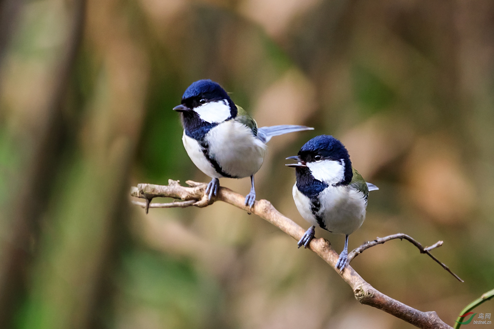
camera depth of the bare twig at pixel [407, 238] ... 26.9 cm
d(the perched bird at pixel [223, 135], the bare twig at pixel [407, 238]) ... 12.1 cm
range to the perched bird at pixel [223, 135] ... 32.7 cm
Distance (the spot at [72, 254], the spot at [331, 209]) ... 26.3 cm
closer: the spot at [72, 254] or the spot at [331, 209] ... The spot at [331, 209]
distance the spot at [212, 144] to the spot at [251, 149] ... 2.8 cm
estimated depth of the spot at [212, 144] ... 32.4 cm
